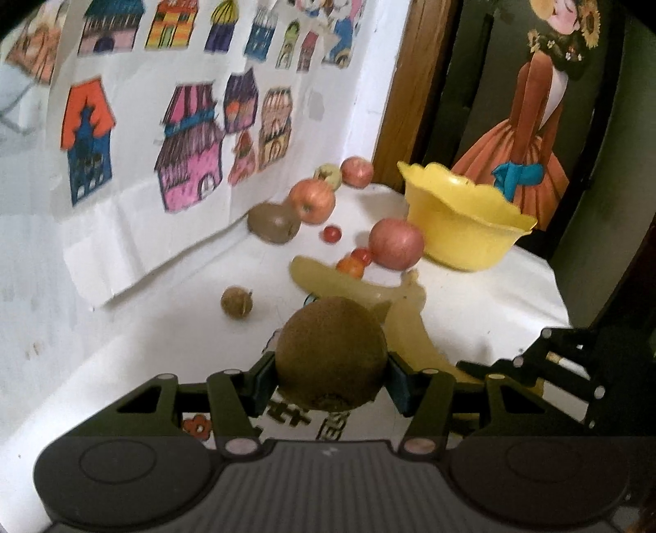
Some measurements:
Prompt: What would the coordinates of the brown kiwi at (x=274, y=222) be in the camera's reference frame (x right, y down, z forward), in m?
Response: [-0.065, -0.073, 0.348]

